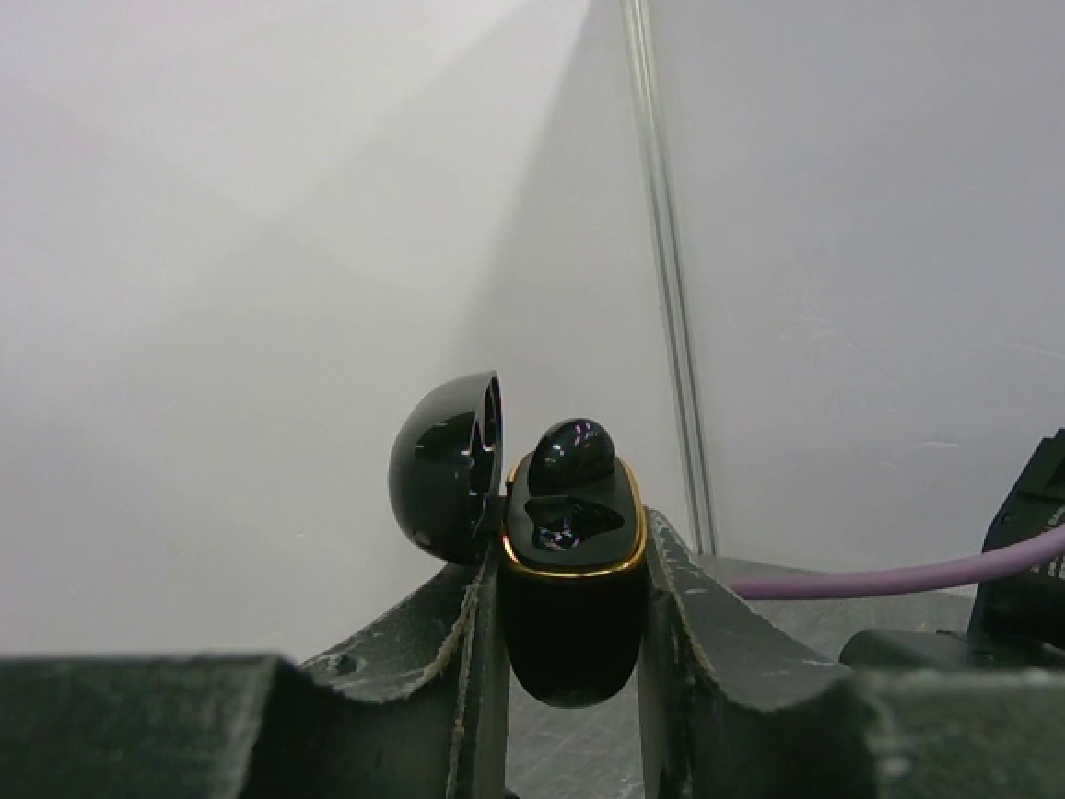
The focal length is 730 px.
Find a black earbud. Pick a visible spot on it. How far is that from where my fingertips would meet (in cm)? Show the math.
Where the fingertips would meet: pixel (581, 530), depth ≈ 14.9 cm
Black earbud: pixel (575, 450), depth ≈ 13.7 cm
Forward = object depth - fingertip depth = 13.7 - 14.9 = -1.2 cm
Right of the fingertips ≈ -0.1 cm
Down from the fingertips ≈ -1.7 cm
Distance = sqrt(forward^2 + right^2 + down^2) = sqrt((-1.2)^2 + (-0.1)^2 + (-1.7)^2) = 2.1 cm
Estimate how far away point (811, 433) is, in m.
0.947
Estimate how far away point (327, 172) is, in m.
0.724
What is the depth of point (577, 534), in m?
0.126
